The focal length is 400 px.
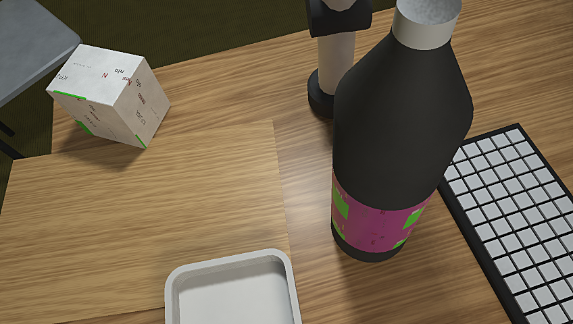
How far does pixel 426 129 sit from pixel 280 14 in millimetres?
1822

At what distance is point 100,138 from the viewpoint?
55.5cm

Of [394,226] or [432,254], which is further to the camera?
[432,254]

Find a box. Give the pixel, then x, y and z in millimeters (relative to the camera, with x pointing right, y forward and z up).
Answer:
[111, 94], at (-202, 460, 78)

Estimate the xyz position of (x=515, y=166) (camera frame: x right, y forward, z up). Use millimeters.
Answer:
(265, 461, -5)

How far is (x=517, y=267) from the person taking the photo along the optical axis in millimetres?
408

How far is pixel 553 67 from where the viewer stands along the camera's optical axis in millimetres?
544

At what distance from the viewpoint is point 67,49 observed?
125.8 centimetres

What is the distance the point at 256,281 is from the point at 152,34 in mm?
1770

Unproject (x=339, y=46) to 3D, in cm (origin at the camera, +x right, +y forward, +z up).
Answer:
(5.8, 43.7, 12.6)

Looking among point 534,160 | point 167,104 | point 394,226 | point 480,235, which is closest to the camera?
point 394,226

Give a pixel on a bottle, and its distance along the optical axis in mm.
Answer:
(396, 129), 227 mm

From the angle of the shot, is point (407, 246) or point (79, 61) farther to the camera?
point (79, 61)

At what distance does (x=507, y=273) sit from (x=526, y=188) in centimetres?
10.3

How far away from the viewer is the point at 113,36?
1.94 metres

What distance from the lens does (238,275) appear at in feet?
1.45

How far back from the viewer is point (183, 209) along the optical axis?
1.606 ft

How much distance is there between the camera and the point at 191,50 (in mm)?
1846

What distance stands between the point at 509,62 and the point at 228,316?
0.50 m
